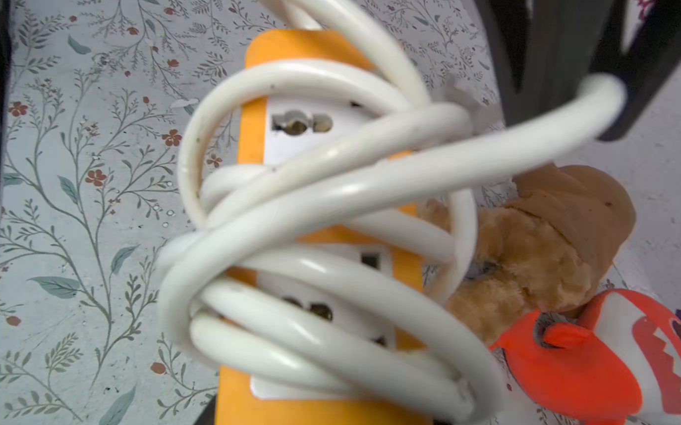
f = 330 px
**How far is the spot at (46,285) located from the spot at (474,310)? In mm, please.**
361 mm.

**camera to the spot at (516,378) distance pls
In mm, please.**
355 mm.

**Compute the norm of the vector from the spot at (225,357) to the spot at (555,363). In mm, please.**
378 mm.

